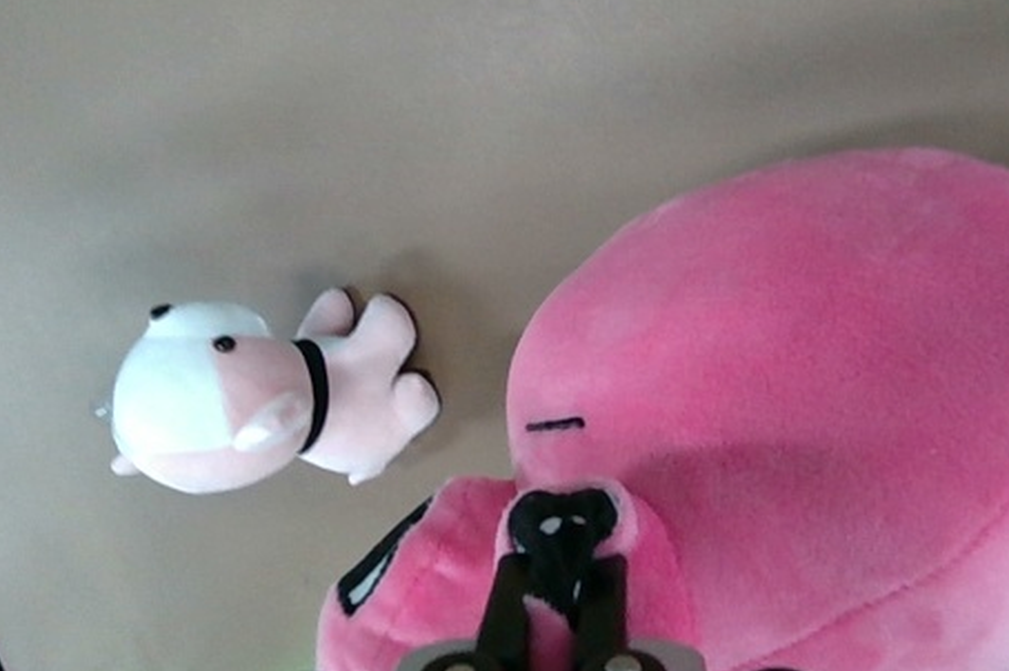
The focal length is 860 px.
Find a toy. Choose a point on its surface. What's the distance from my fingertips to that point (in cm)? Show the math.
Where the fingertips would meet: at (562, 601), depth: about 16.4 cm
Toy: at (221, 401), depth: about 46.5 cm
Forward = object depth - fingertip depth = 46.5 - 16.4 = 30.1 cm
Right of the fingertips: about -20.5 cm
Down from the fingertips: about 0.2 cm
Total distance = sqrt(forward^2 + right^2 + down^2) = sqrt(30.1^2 + (-20.5)^2 + 0.2^2) = 36.4 cm
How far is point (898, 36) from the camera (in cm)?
35.0
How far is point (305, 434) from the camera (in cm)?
50.8
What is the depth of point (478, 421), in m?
0.57
